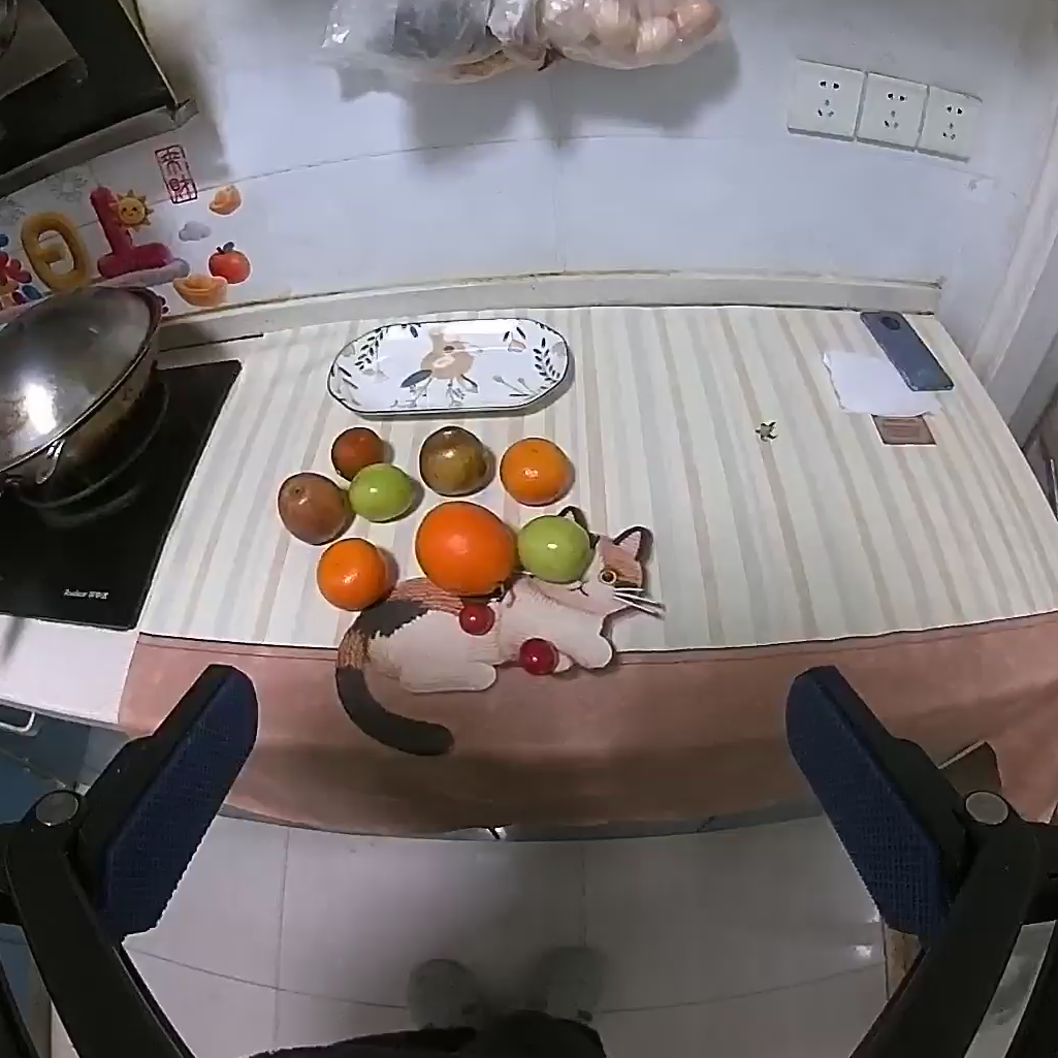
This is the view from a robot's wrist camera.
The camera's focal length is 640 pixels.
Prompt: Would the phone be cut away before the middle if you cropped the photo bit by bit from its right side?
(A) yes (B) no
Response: (A) yes

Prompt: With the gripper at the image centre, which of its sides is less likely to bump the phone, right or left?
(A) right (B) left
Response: (B) left

